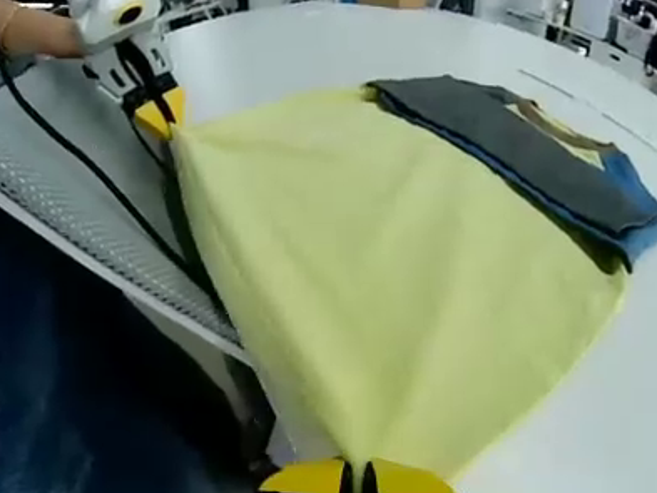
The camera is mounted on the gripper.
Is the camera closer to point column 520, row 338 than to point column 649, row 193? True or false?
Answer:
true
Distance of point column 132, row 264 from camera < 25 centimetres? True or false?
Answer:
true
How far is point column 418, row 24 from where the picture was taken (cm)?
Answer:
80.6 centimetres
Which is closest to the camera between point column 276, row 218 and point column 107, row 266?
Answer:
point column 107, row 266
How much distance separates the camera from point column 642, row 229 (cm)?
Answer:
19.1 centimetres
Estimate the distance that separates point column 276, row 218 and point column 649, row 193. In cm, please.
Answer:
33.2 centimetres
